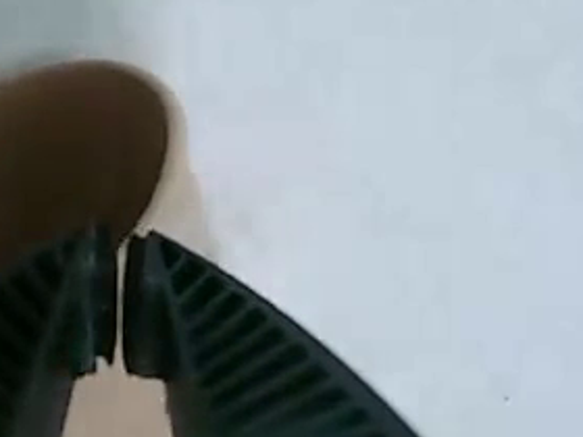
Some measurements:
> Compute the depth of point [15, 9] in camera coordinates.
7.0 inches.
> Compute the depth of point [477, 423] in camera coordinates.
9.7 inches.
> Compute the depth of point [340, 92] in camera coordinates.
7.8 inches.
> Compute the depth of point [340, 377] in camera coordinates.
4.2 inches.
> Compute the depth of point [392, 67] in camera coordinates.
7.8 inches.
> Compute the depth of point [230, 165] in camera coordinates.
7.9 inches.
> how far is it point [477, 423] to point [230, 165]
3.8 inches.
> How far does the camera sit from point [467, 84]?
8.0 inches.
